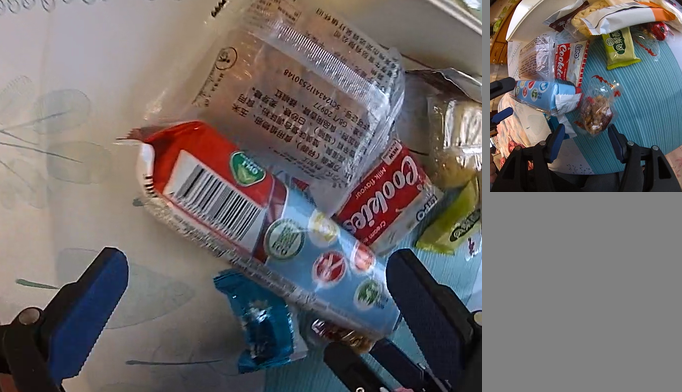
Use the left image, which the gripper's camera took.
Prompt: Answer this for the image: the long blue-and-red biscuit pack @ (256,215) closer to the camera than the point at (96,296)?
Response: no

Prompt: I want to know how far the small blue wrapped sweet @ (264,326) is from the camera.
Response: Close to 175 mm.

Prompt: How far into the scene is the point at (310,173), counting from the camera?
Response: Depth: 147 mm.

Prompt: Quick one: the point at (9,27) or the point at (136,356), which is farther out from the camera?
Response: The point at (136,356) is the more distant one.

